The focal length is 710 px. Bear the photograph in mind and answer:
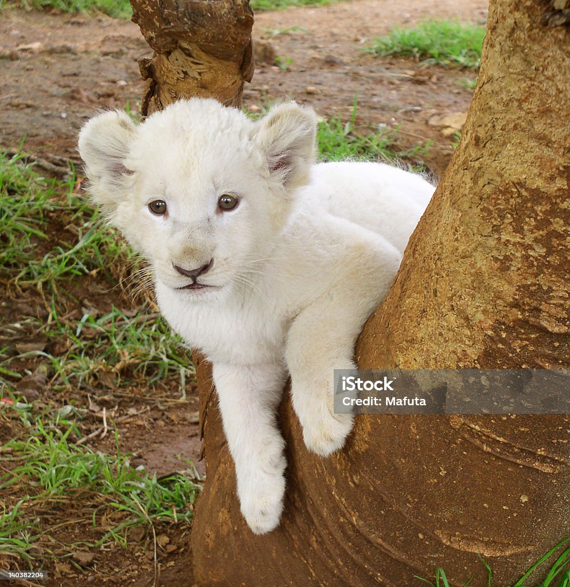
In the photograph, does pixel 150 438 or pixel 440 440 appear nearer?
pixel 440 440

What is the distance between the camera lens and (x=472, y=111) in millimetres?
1950

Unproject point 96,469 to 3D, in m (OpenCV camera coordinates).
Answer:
(-1.09, 1.02, 4.09)

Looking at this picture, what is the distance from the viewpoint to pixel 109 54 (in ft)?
27.7

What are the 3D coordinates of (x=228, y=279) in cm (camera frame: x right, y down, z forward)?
(-20, -5, 252)

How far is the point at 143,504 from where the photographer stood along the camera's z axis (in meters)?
3.98

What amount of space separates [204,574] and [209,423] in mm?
731

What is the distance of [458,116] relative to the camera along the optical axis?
7.10 metres

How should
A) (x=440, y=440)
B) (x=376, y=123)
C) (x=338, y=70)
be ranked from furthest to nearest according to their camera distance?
(x=338, y=70) > (x=376, y=123) > (x=440, y=440)

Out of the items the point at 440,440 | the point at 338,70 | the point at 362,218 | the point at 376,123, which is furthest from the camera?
the point at 338,70

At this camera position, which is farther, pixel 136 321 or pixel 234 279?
pixel 136 321

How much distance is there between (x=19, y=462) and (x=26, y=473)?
0.39 feet

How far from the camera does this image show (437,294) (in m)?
2.16

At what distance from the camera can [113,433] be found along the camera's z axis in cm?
462

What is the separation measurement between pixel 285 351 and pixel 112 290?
3065mm

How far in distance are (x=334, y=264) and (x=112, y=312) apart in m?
2.92

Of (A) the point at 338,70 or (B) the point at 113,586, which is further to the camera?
(A) the point at 338,70

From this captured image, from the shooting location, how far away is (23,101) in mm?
6953

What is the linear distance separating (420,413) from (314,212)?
105 centimetres

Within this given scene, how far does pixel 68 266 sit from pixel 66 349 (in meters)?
0.69

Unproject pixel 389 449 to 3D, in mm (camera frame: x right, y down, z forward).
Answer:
(353, 526, 2385)

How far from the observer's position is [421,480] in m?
2.36

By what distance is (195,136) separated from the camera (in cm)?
254
